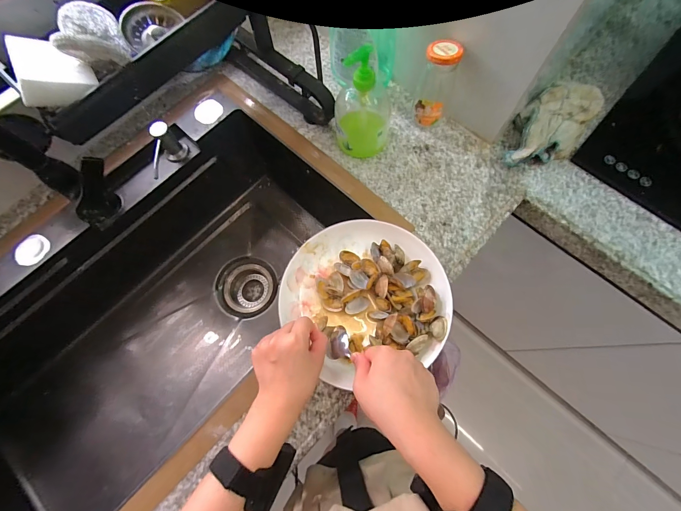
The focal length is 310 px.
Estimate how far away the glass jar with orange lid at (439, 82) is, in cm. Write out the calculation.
Opposite edges: (449, 39), (421, 126)
Real size ≈ 14.4 cm
Size in pixels = √((449 - 421)² + (126 - 39)²) = 91 px
Distance = focal length · real size / size in pixels = 310 · 14.4 / 91 = 49.1 cm
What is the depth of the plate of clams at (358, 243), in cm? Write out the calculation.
Opposite edges: (277, 304), (453, 304)
Real size ≈ 23.9 cm
Size in pixels = 453 - 277 = 176 px
Distance = focal length · real size / size in pixels = 310 · 23.9 / 176 = 42.1 cm
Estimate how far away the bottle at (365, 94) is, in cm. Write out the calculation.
Opposite edges: (362, 45), (362, 158)
Real size ≈ 16.7 cm
Size in pixels = 158 - 45 = 113 px
Distance = focal length · real size / size in pixels = 310 · 16.7 / 113 = 45.8 cm
